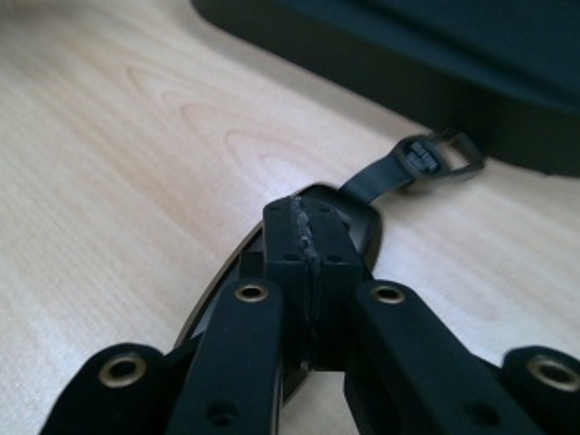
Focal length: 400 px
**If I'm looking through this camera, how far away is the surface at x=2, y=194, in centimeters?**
The camera is 15.7 centimeters from the surface at x=2, y=194.

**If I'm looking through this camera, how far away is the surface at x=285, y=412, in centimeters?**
The camera is 11.2 centimeters from the surface at x=285, y=412.

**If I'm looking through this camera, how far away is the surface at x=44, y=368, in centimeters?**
The camera is 11.8 centimeters from the surface at x=44, y=368.

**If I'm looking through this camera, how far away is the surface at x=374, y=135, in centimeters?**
The camera is 17.3 centimeters from the surface at x=374, y=135.

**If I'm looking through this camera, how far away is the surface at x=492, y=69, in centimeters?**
The camera is 19.3 centimeters from the surface at x=492, y=69.

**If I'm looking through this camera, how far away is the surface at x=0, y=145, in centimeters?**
The camera is 17.3 centimeters from the surface at x=0, y=145.

